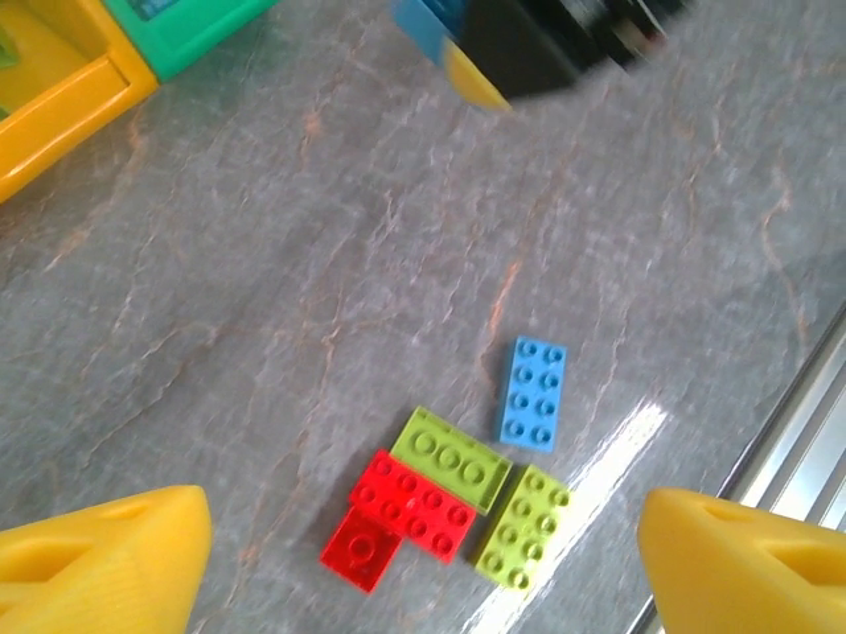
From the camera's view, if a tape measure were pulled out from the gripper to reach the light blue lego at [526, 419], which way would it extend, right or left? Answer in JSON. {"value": "right"}
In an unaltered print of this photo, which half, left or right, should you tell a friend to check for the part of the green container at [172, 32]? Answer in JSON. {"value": "left"}
